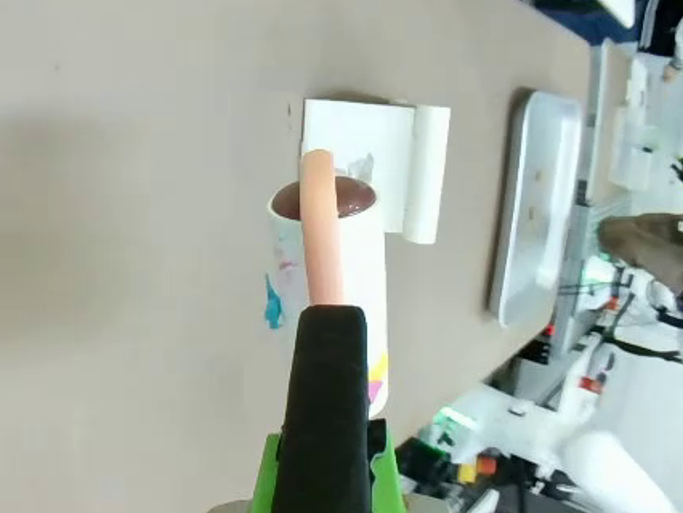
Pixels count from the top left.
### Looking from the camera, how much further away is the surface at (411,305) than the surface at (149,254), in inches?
11.9

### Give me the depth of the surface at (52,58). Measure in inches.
10.9

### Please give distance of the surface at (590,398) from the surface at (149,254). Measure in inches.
93.8

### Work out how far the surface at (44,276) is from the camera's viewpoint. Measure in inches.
12.0

